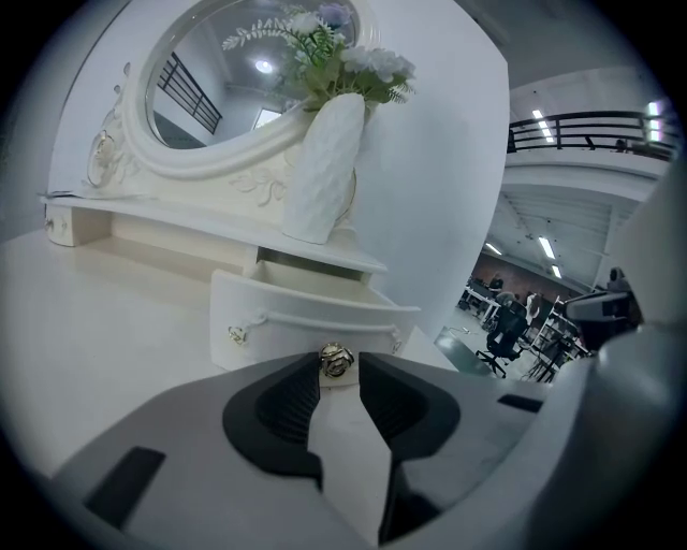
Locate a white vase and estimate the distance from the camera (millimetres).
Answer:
323,173, 158 millimeters
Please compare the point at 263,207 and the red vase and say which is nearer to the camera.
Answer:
Not in view.
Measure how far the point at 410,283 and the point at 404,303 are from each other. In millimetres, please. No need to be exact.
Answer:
66 millimeters.
